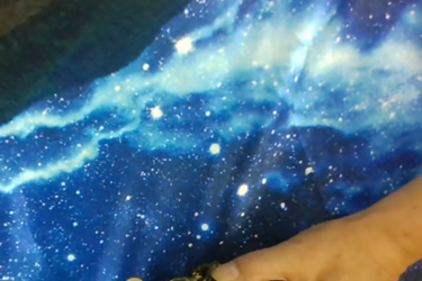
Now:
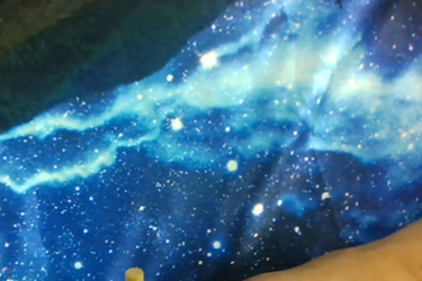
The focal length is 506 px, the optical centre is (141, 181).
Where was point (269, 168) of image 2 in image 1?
[251, 149]
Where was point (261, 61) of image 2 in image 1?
[237, 42]
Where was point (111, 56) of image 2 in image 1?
[86, 50]
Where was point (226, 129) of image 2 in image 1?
[206, 114]
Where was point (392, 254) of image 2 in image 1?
[376, 225]
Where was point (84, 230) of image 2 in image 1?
[74, 224]
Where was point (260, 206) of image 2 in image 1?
[245, 186]
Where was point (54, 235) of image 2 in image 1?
[45, 231]
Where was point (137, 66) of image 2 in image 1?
[112, 58]
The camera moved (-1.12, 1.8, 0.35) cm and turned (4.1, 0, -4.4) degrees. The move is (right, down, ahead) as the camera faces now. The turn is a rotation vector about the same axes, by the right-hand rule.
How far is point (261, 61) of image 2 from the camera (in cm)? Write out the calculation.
Match in image 1: (237, 42)
Lens distortion: small
With the camera's turn undone = (237, 42) rotated by (-4.1, 0, 4.4) degrees = (244, 88)
Parallax in y = 88 - 61 = 27 px
Pixels from centre = 88 - 181 = -93 px
Depth = (focal length * move down - pixels from centre * move ahead) / parallax = (506 * 1.8 - (-93) * 0.35) / 27 = (910.8 - (-32.55)) / 27 = 943.35 / 27 = 34.9 cm
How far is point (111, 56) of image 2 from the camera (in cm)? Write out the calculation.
Match in image 1: (86, 50)
Lens distortion: small
With the camera's turn undone = (86, 50) rotated by (-4.1, 0, 4.4) degrees = (96, 84)
Parallax in y = 84 - 56 = 28 px
Pixels from centre = 84 - 181 = -97 px
Depth = (focal length * move down - pixels from centre * move ahead) / parallax = (506 * 1.8 - (-97) * 0.35) / 28 = (910.8 - (-33.95)) / 28 = 944.75 / 28 = 33.7 cm
